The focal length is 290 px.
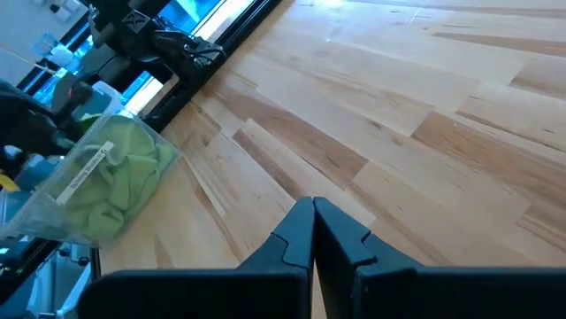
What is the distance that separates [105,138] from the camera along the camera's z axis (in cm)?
42.2

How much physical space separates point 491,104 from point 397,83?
105 mm

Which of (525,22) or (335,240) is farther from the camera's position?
(525,22)

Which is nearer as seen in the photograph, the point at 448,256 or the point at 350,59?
the point at 448,256

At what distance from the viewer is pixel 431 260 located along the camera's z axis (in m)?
0.24

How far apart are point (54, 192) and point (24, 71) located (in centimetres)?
335.7

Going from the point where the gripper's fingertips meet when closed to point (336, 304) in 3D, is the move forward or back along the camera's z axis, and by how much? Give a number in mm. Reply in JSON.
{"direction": "back", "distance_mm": 35}

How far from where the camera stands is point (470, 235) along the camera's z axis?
23.2cm

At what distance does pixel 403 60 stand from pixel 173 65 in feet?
1.52

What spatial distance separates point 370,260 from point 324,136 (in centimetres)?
31.5

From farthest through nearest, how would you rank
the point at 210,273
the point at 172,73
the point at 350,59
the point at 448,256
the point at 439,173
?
the point at 172,73 → the point at 350,59 → the point at 439,173 → the point at 448,256 → the point at 210,273

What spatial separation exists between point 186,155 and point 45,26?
3405 mm

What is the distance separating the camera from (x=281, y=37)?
0.56 metres

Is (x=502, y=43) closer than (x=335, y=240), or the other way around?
(x=335, y=240)

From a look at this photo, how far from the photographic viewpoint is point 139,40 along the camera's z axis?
54.2 cm

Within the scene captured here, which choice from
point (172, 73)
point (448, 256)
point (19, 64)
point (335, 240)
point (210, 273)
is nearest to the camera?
point (210, 273)

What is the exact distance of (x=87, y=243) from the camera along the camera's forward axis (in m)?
0.49

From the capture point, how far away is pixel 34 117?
1.281ft

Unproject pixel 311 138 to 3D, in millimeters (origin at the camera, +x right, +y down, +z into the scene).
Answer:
(31, -29, 381)

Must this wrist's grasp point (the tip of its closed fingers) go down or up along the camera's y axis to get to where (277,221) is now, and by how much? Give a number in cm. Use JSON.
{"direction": "down", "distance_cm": 5.3}

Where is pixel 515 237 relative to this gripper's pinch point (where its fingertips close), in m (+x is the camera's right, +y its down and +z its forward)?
(0.161, 0.039, 0.106)

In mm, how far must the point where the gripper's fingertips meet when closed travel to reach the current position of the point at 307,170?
248

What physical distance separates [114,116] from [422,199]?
429 millimetres

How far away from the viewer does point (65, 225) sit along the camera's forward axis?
44.8 cm

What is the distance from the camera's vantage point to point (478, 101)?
0.28 metres

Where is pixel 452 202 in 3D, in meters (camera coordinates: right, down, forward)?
(0.144, 0.037, 0.251)

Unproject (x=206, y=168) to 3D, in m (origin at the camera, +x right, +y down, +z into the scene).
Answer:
(-0.134, 0.013, 0.471)
